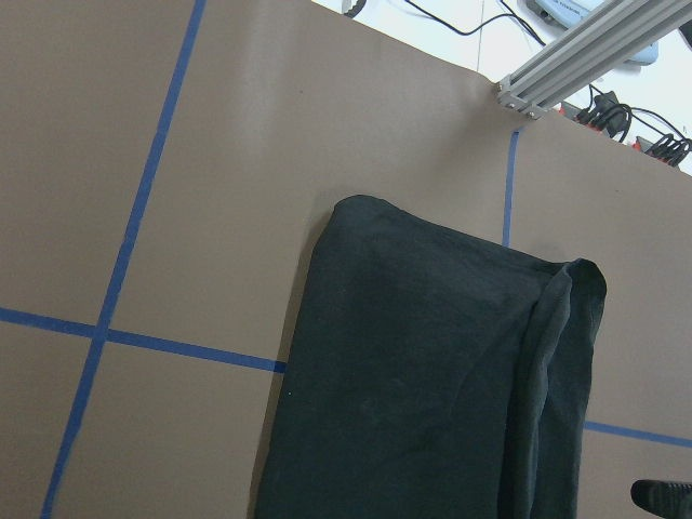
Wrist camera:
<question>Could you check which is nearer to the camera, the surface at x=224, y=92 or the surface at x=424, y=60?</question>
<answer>The surface at x=224, y=92, by the look of it.</answer>
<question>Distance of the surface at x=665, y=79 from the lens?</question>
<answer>The depth is 97.7 centimetres.</answer>
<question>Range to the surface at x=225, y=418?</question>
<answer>43.5 centimetres.</answer>
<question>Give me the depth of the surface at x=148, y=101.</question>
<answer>Around 46.6 centimetres.</answer>
